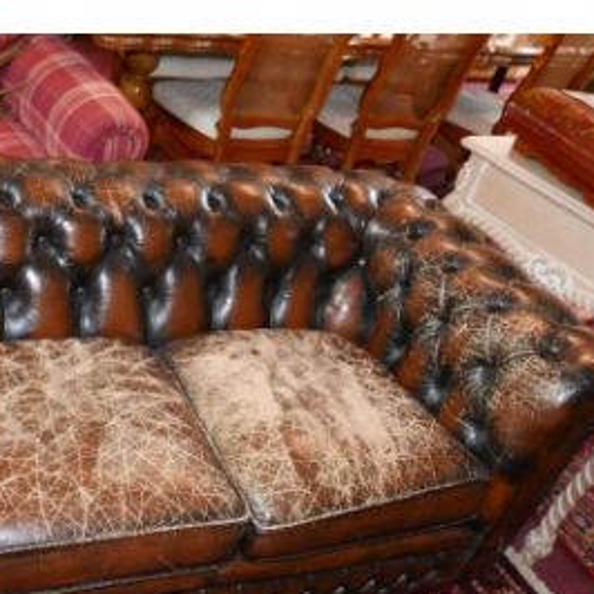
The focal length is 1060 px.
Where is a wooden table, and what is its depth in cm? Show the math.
Position in the image: (228, 43)
Edges: (94, 43), (541, 52)
Apparent size = sqrt((541 - 94)^2 + (52 - 43)^2) = 447 px
Real size ≈ 128.0 cm
Depth = focal length * real size / apparent size = 1060 * 128.0 / 447 = 303.5 cm
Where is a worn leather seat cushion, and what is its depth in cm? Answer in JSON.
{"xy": [65, 470], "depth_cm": 173.4}
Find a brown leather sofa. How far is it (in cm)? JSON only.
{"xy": [130, 400], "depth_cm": 189.5}
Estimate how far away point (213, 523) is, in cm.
175.8
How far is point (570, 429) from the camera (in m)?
1.905
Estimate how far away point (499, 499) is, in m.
1.992
